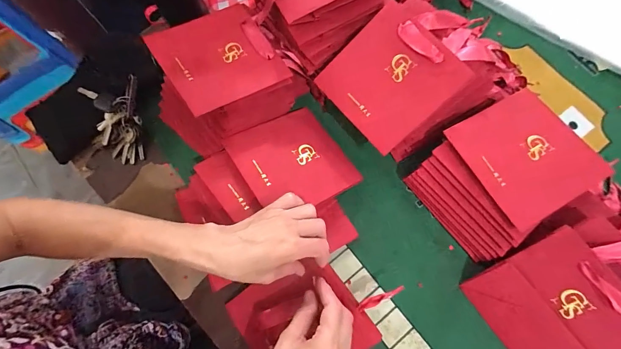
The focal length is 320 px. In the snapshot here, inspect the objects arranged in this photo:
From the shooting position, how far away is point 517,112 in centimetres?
39.9

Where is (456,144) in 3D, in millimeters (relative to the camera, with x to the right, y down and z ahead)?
(176, -37, 385)

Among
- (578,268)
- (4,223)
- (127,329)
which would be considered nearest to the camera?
(4,223)

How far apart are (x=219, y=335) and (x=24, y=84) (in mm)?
845

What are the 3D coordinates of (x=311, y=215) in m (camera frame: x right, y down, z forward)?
(0.001, 0.046, 0.356)

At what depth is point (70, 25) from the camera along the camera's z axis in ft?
1.658

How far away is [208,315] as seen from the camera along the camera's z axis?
407mm

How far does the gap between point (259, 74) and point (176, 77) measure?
0.338ft

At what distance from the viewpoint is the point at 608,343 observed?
13.35 inches

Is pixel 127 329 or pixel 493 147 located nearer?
pixel 493 147

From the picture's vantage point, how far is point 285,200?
356 mm

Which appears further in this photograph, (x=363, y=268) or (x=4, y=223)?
(x=363, y=268)

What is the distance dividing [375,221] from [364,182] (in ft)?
0.182

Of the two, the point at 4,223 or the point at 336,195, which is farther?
the point at 336,195

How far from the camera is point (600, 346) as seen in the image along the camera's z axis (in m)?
0.342

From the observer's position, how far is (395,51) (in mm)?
395

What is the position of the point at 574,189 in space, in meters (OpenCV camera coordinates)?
(0.303, 0.017, 0.365)

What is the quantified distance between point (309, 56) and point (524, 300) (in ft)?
1.311

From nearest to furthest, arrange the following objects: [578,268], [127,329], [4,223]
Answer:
[4,223]
[578,268]
[127,329]

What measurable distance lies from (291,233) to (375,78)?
22.1 centimetres

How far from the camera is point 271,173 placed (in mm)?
410

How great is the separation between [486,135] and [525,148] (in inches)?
1.92

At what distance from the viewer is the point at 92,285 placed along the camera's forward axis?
1.548 feet
